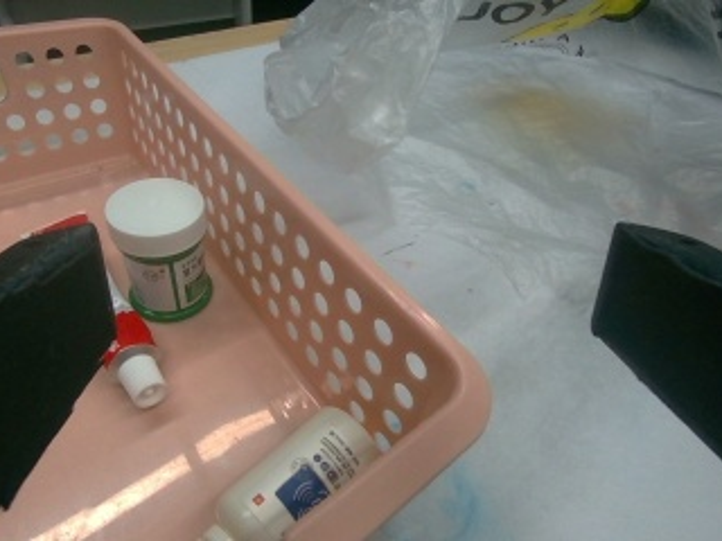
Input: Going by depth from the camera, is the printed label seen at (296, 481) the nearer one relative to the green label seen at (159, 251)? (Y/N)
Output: Y.
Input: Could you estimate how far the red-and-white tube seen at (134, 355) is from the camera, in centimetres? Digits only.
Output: 19
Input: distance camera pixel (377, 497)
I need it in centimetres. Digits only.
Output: 10
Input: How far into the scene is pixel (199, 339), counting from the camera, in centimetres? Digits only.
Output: 22
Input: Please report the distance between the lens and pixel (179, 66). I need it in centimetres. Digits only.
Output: 41
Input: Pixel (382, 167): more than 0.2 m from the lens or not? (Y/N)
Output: Y.
